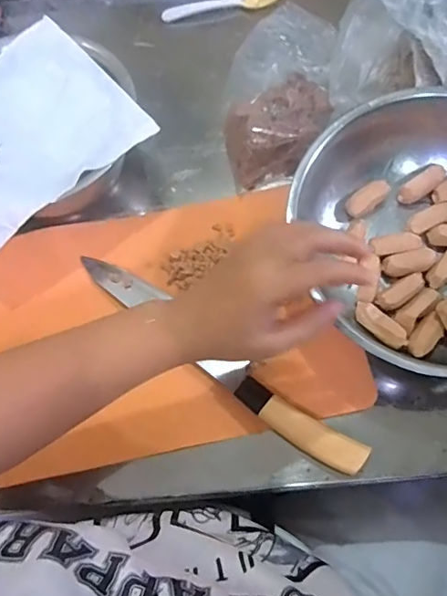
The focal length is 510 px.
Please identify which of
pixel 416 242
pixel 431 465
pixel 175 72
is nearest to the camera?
pixel 431 465

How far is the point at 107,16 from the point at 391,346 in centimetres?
54.8

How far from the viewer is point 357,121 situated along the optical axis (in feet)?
1.524

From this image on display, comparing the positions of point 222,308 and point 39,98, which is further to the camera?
point 39,98

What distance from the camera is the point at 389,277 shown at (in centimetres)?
47.9

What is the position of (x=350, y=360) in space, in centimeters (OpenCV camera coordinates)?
(11.7, 5.8, 45.6)

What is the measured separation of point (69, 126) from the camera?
1.621 feet

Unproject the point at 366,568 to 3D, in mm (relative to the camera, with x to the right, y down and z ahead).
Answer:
(146, 275, 501)

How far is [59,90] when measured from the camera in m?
0.508

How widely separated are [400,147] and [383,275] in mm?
130

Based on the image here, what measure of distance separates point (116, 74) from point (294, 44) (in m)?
0.207

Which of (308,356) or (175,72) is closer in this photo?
(308,356)

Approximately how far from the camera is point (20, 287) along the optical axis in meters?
0.512

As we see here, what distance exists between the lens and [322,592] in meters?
0.324

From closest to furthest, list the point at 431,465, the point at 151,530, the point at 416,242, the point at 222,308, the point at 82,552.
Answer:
1. the point at 82,552
2. the point at 222,308
3. the point at 151,530
4. the point at 431,465
5. the point at 416,242

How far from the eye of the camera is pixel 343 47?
492 mm

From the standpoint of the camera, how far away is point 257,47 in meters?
0.560

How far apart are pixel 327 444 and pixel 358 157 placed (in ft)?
0.897

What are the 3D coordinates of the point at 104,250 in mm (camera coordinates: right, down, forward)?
(-117, -46, 521)

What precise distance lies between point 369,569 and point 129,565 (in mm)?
325

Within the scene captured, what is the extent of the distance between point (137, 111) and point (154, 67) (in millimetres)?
172

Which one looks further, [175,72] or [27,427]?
[175,72]

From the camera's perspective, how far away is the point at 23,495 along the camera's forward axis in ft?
1.585
